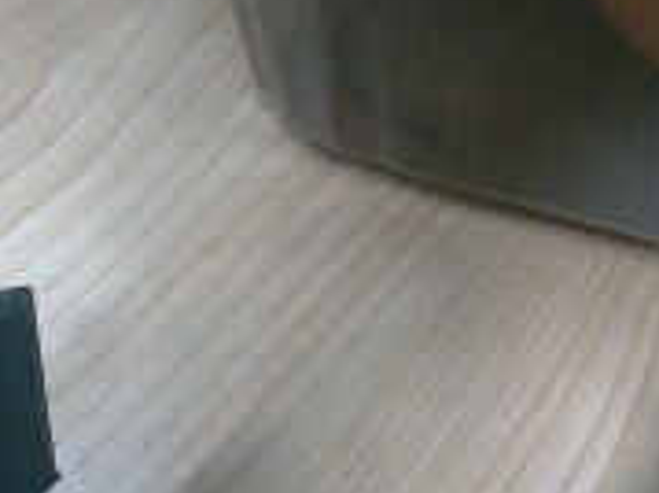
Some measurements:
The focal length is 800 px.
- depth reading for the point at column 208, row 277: 13.2 centimetres
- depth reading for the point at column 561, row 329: 12.5 centimetres
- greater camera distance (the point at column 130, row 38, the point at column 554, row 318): The point at column 130, row 38
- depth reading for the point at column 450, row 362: 12.3 centimetres
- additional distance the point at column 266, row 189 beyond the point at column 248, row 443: 2.3 centimetres
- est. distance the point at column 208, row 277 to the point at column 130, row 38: 5.7 centimetres
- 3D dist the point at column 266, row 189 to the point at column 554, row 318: 5.3 centimetres
